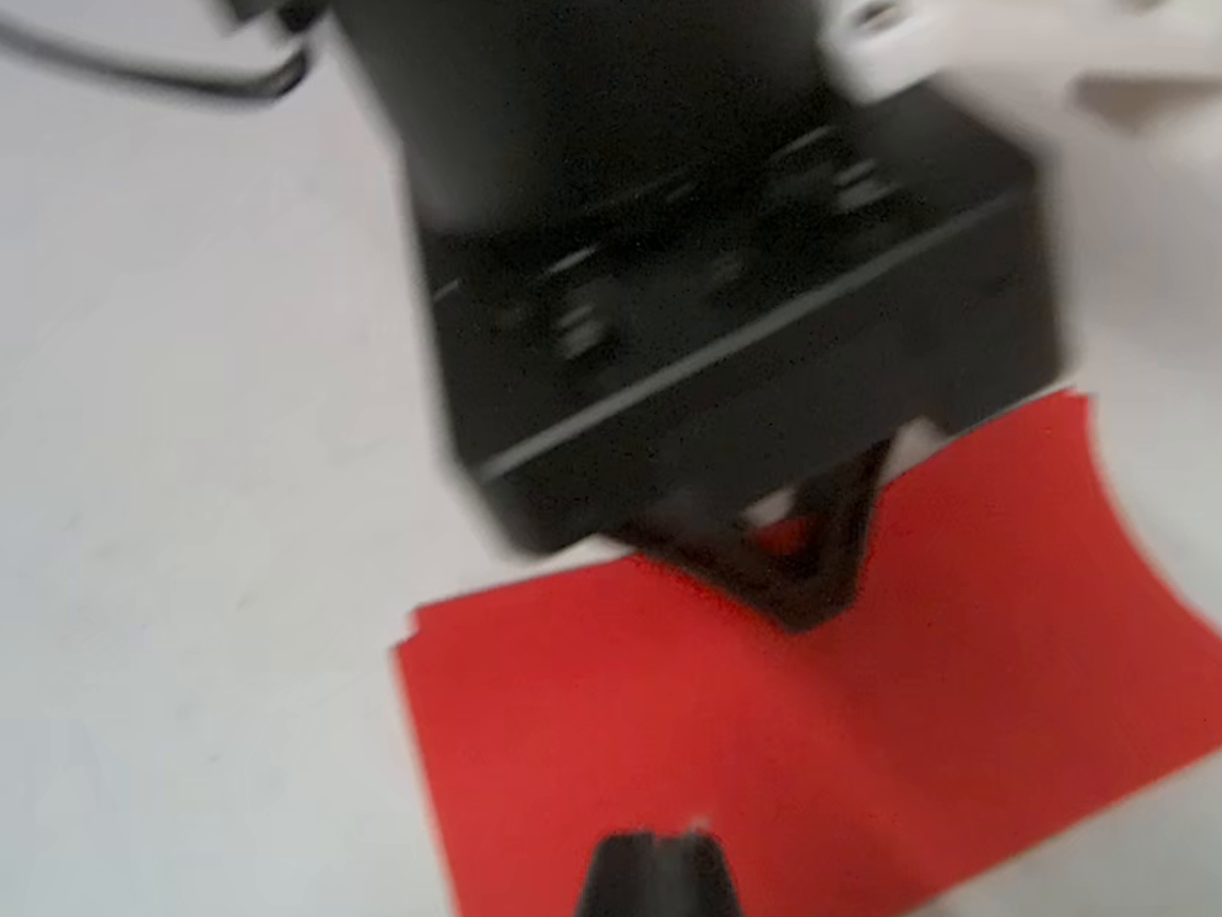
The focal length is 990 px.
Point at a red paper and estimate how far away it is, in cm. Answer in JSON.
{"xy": [1018, 682], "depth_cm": 18.3}
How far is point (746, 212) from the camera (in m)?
0.106
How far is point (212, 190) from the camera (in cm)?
27.8
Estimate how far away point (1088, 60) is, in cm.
12.6
